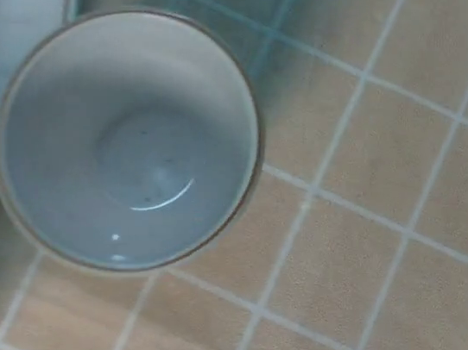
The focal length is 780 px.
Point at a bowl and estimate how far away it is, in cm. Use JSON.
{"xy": [129, 139], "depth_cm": 28.0}
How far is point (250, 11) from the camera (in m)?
0.297
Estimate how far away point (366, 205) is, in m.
0.288
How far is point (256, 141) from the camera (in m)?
0.211
